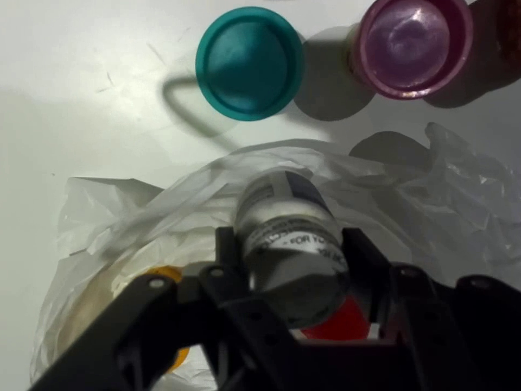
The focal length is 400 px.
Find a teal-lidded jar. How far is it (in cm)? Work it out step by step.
Position in the image: (249, 63)
Edge pixels: (195, 64), (304, 64)
Size in the image = 304 - 195 = 109 px
Real size: about 5.1 cm
Depth = focal length * real size / size in the image = 400 * 5.1 / 109 = 18.7 cm
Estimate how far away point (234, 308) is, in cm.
9.9
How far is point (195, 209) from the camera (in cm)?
23.5
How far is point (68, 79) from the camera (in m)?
0.246
